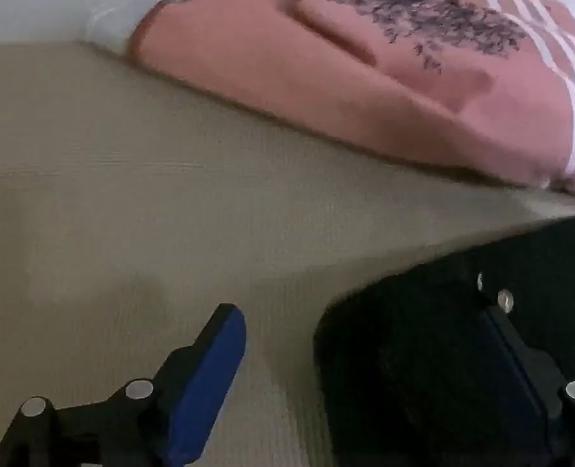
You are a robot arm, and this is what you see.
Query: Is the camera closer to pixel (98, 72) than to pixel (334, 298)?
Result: no
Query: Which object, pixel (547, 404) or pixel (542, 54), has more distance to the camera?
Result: pixel (542, 54)
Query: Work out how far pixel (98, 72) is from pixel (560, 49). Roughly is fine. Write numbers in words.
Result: two hundred eighty-eight millimetres
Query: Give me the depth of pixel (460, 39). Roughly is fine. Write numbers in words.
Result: one hundred seventy-five millimetres
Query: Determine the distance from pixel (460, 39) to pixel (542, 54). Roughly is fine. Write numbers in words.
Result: fifty-six millimetres
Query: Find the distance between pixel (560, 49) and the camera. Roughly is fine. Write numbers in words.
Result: one hundred eighty-one millimetres
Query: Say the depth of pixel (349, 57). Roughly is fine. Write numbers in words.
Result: one hundred seventy-five millimetres
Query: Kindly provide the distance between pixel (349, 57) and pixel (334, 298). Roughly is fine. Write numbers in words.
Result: one hundred thirteen millimetres
